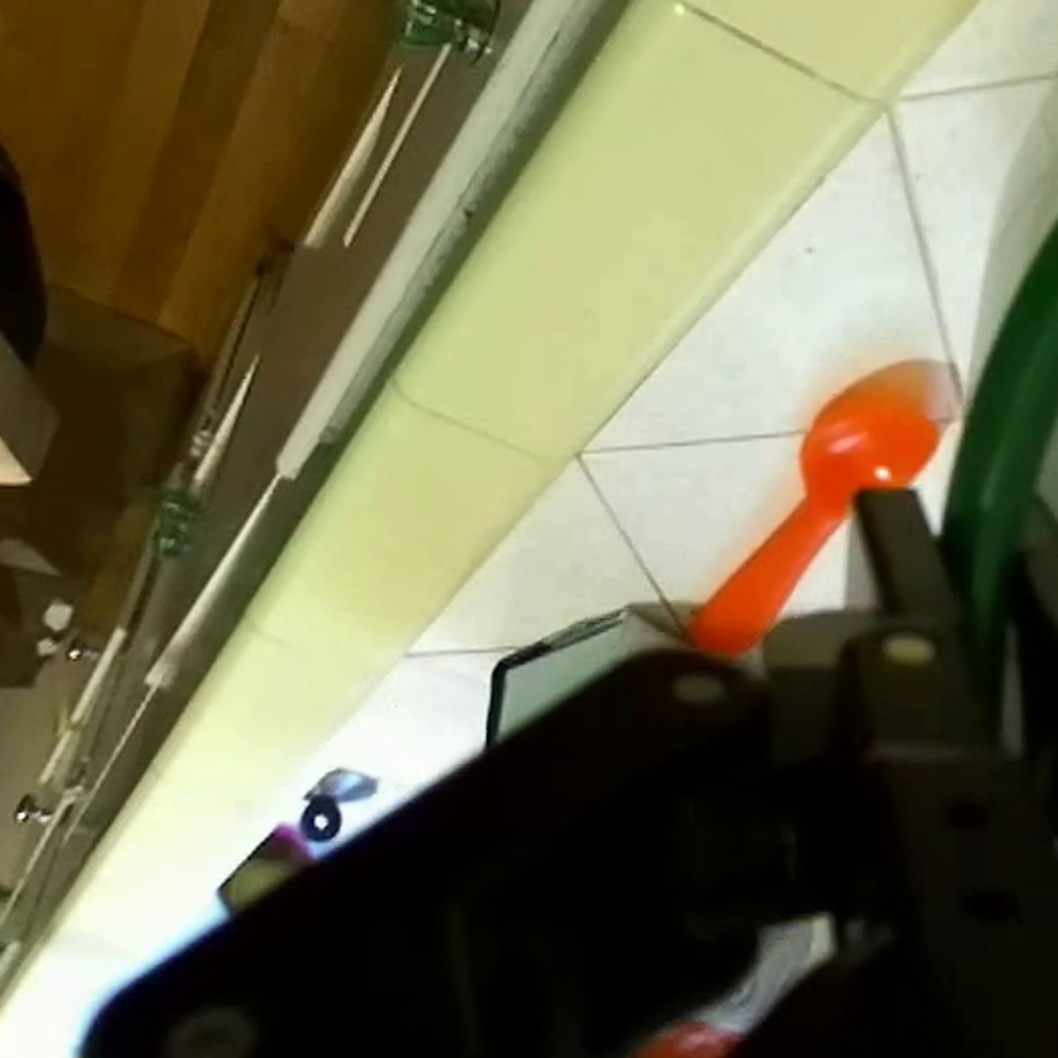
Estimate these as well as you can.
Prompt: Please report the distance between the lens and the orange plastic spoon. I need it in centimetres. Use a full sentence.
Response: The z-distance from the camera to the orange plastic spoon is 38.2 cm.

